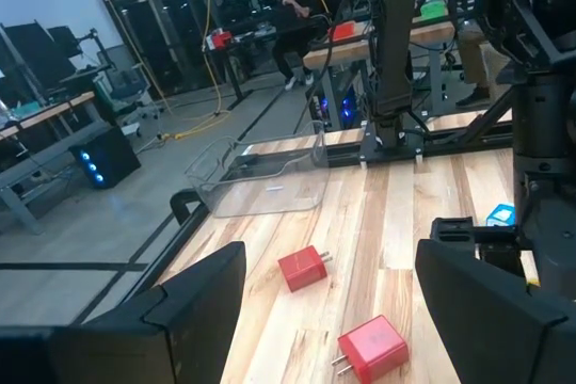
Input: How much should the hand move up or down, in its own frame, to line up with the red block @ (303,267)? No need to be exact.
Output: Down 8 in.
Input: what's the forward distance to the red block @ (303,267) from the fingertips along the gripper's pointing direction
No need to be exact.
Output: 12 in.
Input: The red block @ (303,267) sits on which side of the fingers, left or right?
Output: Left.
